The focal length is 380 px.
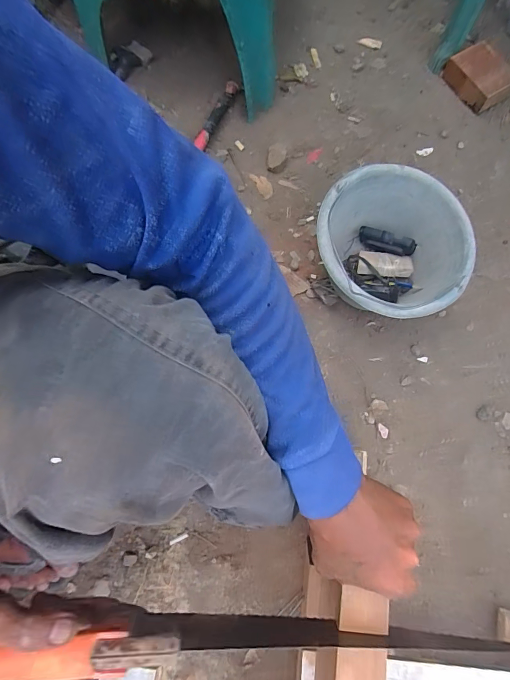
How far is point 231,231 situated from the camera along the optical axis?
0.23 meters

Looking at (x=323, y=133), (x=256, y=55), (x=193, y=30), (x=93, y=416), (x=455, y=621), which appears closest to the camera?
(x=93, y=416)

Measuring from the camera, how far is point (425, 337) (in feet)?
2.21

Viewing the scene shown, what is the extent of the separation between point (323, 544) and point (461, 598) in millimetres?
398

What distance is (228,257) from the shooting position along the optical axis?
0.748 ft

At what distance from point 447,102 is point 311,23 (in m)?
0.39

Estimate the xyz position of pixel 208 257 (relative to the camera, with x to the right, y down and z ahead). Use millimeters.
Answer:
(-25, -49, 220)

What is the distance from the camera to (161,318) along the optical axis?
189mm

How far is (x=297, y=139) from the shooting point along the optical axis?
78.9 centimetres

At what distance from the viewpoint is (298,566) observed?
2.011 ft

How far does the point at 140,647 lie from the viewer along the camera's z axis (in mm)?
318

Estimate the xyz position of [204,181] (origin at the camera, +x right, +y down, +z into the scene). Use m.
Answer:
(-0.027, -0.092, 0.215)

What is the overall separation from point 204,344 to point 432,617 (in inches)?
24.38

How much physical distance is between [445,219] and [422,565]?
568mm

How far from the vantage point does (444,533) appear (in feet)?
1.96

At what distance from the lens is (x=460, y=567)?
57.8cm

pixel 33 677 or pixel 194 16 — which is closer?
pixel 33 677

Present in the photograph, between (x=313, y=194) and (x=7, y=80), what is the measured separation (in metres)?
0.69

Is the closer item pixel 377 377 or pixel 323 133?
pixel 377 377

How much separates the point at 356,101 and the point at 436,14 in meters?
0.31

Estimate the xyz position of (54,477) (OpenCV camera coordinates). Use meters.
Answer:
(-0.078, 0.054, 0.162)

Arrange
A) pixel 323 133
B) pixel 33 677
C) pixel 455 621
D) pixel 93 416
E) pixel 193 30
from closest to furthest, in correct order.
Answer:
pixel 93 416 → pixel 33 677 → pixel 455 621 → pixel 323 133 → pixel 193 30

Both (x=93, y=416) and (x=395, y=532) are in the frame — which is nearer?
(x=93, y=416)
